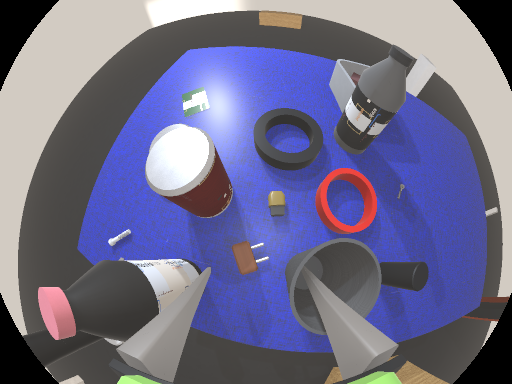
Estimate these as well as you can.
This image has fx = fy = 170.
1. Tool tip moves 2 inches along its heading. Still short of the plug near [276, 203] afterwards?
yes
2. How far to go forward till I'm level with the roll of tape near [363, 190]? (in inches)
3.5 inches
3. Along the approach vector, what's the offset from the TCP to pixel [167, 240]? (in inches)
3.3 inches
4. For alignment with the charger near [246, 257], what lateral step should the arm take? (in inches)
0.5 inches to the left
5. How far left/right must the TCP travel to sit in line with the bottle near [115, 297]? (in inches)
3.4 inches to the left
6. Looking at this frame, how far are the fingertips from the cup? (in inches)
3.8 inches
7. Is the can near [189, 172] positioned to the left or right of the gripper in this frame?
left
